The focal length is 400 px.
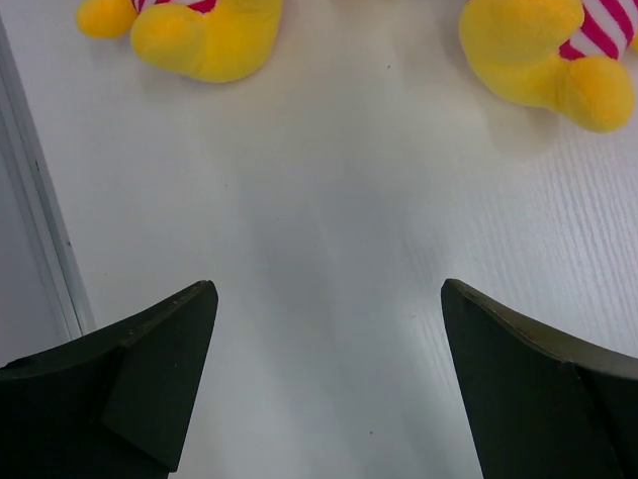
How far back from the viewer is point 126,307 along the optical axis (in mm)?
301

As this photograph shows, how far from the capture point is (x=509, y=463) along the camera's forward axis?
0.305ft

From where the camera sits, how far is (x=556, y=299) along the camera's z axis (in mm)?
246

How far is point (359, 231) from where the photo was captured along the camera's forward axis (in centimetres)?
26.7

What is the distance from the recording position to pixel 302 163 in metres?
0.272

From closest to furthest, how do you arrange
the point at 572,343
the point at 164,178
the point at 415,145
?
1. the point at 572,343
2. the point at 415,145
3. the point at 164,178

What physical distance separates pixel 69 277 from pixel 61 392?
0.999ft

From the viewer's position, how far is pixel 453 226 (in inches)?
10.08

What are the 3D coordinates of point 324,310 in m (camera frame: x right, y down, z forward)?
(0.003, 0.049, 0.274)

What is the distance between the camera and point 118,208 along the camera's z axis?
299 millimetres

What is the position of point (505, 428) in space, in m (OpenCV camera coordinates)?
(0.046, 0.046, 0.095)

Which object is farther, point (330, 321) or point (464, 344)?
point (330, 321)

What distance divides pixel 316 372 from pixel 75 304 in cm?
20.7

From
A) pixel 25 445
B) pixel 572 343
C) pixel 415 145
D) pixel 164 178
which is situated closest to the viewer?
pixel 25 445

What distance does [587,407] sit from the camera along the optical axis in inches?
2.52

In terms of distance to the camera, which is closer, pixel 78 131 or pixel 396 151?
pixel 396 151

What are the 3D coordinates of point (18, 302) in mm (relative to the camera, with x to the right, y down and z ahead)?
(-249, 52, 327)

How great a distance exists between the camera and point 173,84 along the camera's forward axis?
0.287m

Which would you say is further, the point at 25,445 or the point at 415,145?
the point at 415,145

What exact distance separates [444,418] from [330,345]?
0.297ft

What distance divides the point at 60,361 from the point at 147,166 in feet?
0.802

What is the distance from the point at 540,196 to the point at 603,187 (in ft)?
0.121

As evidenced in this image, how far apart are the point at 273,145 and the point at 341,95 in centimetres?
5.7
